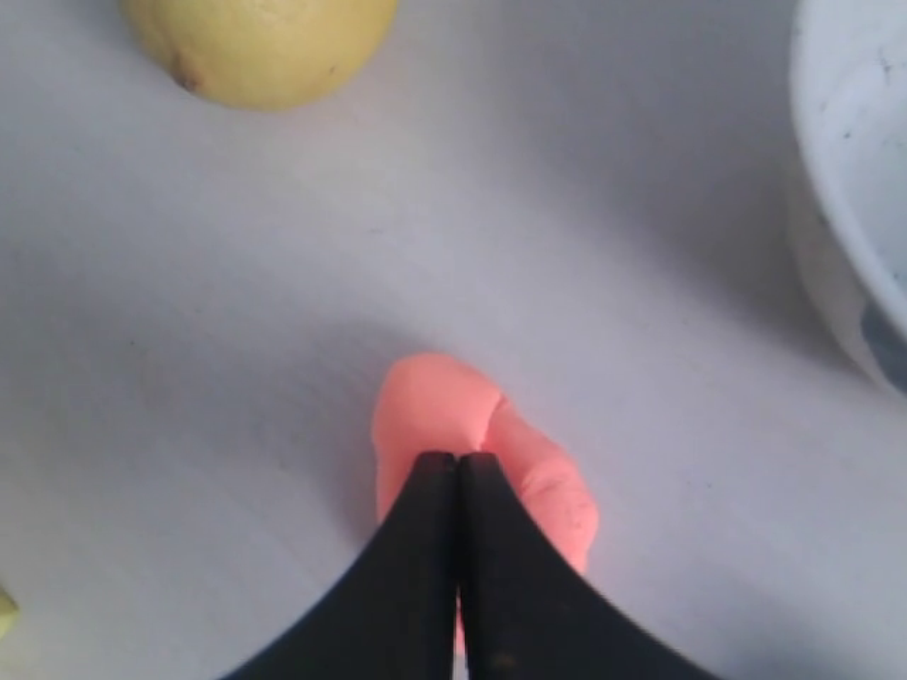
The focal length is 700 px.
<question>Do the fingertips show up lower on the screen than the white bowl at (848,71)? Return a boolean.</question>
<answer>true</answer>
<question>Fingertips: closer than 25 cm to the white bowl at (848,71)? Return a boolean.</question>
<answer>true</answer>
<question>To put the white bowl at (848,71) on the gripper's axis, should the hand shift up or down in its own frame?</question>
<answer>up</answer>
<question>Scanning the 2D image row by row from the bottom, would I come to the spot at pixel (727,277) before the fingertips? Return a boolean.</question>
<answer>false</answer>
